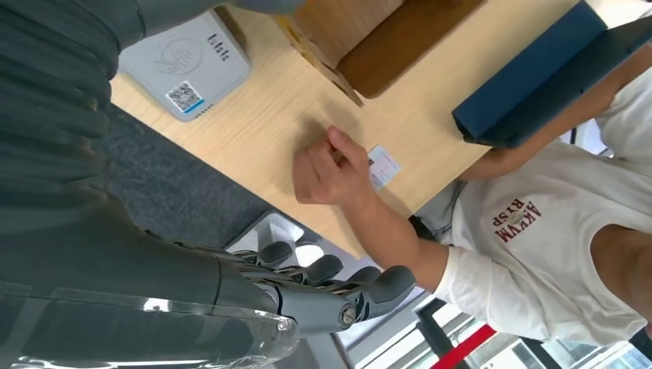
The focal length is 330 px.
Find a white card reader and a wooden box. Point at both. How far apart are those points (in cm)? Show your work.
White card reader: at (188, 65), depth: about 28.1 cm
Wooden box: at (363, 38), depth: about 28.2 cm
Difference in the image plane: about 15.1 cm
Depth difference = 28.2 - 28.1 = 0.1 cm
Distance = sqrt(difference in the image plane^2 + depth difference^2) = sqrt(15.1^2 + 0.1^2) = 15.1 cm
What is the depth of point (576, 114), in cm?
58.8
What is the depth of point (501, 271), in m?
0.655
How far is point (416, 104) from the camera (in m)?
0.486
